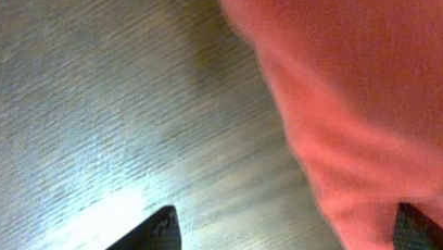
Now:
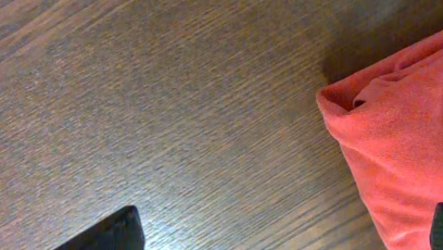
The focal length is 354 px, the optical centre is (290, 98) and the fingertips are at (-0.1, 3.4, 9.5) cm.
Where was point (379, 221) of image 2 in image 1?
[313, 176]
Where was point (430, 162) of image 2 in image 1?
[407, 76]
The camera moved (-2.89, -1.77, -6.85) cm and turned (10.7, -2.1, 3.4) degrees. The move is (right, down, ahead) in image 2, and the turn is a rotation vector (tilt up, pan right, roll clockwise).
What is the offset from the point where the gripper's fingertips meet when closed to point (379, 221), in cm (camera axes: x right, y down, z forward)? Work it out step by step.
Match in image 1: (313, 176)
Lens distortion: small
Without the rotation = (313, 176) rotated by (-10.7, 2.1, -3.4) degrees = (335, 248)
Shift in x = 335 − 379 = -44 px
Pixels from centre = 335 − 290 = 45 px
Depth = (focal length × move right − pixels from centre × move ahead) / shift = (354 × (-2.89) − 45 × (-6.85)) / (-44) = (-1023.06 − (-308.25)) / (-44) = -714.81 / (-44) = 16.2 cm
Right of the camera = (x − centre x) × depth / focal length = (379 − 290) × 16.2 / 354 = 4.1 cm
Down from the camera = (y − centre y) × depth / focal length = (221 − 98) × 16.2 / 354 = 5.6 cm
Offset = (right, down, depth) − fingertips = (4.1, 5.6, 16.2) − (-0.1, 3.4, 9.5) = (4.2, 2.2, 6.7) cm
Would the fingertips close on that exact spot? no
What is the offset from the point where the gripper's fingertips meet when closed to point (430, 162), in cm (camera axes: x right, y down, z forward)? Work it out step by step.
Match in image 1: (407, 76)
Lens distortion: small
Without the rotation = (407, 76) rotated by (-10.7, 2.1, -3.4) degrees = (423, 135)
Shift in y = 135 − 162 = -27 px
Pixels from centre = 135 − 98 = 37 px
Depth = (focal length × move down − pixels from centre × move ahead) / shift = (354 × (-1.77) − 37 × (-6.85)) / (-27) = (-626.58 − (-253.45)) / (-27) = -373.13 / (-27) = 13.8 cm
Right of the camera = (x − centre x) × depth / focal length = (430 − 290) × 13.8 / 354 = 5.5 cm
Down from the camera = (y − centre y) × depth / focal length = (162 − 98) × 13.8 / 354 = 2.5 cm
Offset = (right, down, depth) − fingertips = (5.5, 2.5, 13.8) − (-0.1, 3.4, 9.5) = (5.6, -0.9, 4.3) cm
Would the fingertips close on that exact spot? no
